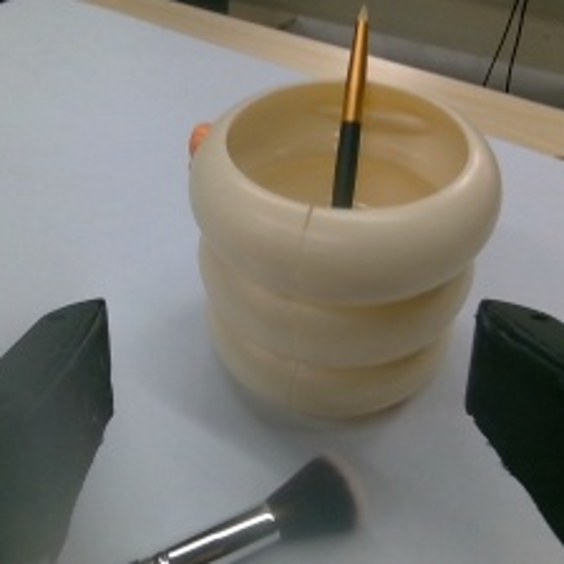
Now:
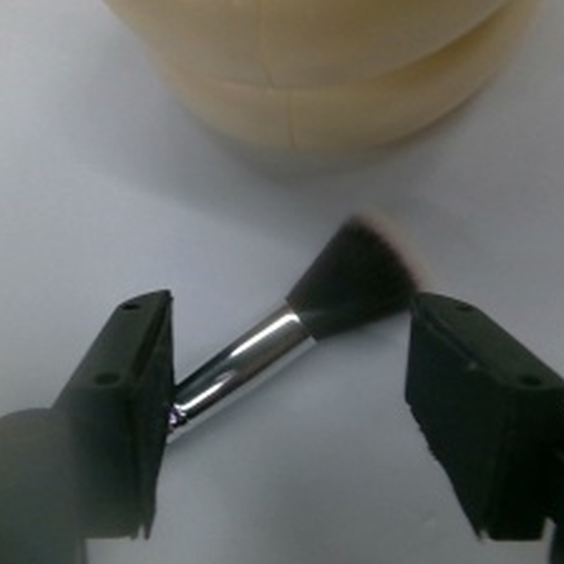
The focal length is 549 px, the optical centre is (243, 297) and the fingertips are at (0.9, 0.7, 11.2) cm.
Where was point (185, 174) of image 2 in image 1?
[206, 406]
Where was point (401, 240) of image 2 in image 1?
[351, 480]
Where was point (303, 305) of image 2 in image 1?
[280, 506]
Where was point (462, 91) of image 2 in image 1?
[399, 394]
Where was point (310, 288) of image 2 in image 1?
[287, 494]
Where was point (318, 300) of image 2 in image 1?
[288, 504]
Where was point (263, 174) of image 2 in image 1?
[260, 418]
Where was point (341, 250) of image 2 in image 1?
[310, 473]
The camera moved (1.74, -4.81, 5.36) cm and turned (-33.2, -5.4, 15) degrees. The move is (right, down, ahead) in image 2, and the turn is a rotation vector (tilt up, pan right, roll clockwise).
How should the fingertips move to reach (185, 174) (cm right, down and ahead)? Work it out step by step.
In image 1: (206, 406)
Lens distortion: small
Without the rotation = (206, 406) rotated by (33.2, 5.4, -15) degrees = (245, 78)
Parallax in y = 78 - 174 = -96 px
Pixels from centre = 78 - 297 = -219 px
Depth = (focal length × move down - pixels from centre × move ahead) / parallax = (549 × (-4.81) - (-219) × 5.36) / (-96) = (-2640.69 - (-1173.84)) / (-96) = -1466.85 / (-96) = 15.3 cm
Right of the camera = (x - centre x) × depth / focal length = (185 - 243) × 15.3 / 549 = -1.6 cm
Down from the camera = (y - centre y) × depth / focal length = (174 - 297) × 15.3 / 549 = -3.4 cm
Offset = (right, down, depth) - fingertips = (-1.6, -3.4, 15.3) - (0.9, 0.7, 11.2) = (-2.5, -4.1, 4.1) cm
Between the fingers? no
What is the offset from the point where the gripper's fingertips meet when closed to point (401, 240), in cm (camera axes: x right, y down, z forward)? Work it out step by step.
In image 1: (351, 480)
Lens distortion: small
Without the rotation = (351, 480) rotated by (33.2, 5.4, -15) degrees = (408, 114)
Parallax in y = 114 - 240 = -126 px
Pixels from centre = 114 - 297 = -183 px
Depth = (focal length × move down - pixels from centre × move ahead) / parallax = (549 × (-4.81) - (-183) × 5.36) / (-126) = (-2640.69 - (-980.88)) / (-126) = -1659.81 / (-126) = 13.2 cm
Right of the camera = (x - centre x) × depth / focal length = (401 - 243) × 13.2 / 549 = 3.8 cm
Down from the camera = (y - centre y) × depth / focal length = (240 - 297) × 13.2 / 549 = -1.4 cm
Offset = (right, down, depth) - fingertips = (3.8, -1.4, 13.2) - (0.9, 0.7, 11.2) = (2.9, -2.1, 2.0) cm
Between the fingers? no
